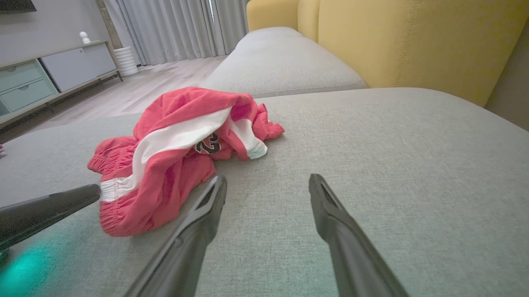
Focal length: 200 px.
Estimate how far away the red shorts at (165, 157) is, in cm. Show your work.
Physical size ~ 18.2 cm
Opposite edges: (100, 204), (252, 97)
Apparent size = sqrt((252 - 100)**2 + (204 - 97)**2) = 186 px
Distance from the camera = focal length * physical size / apparent size = 200 * 18.2 / 186 = 19.6 cm
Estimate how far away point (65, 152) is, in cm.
32.0
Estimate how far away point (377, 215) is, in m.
0.175
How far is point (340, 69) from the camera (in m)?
0.659
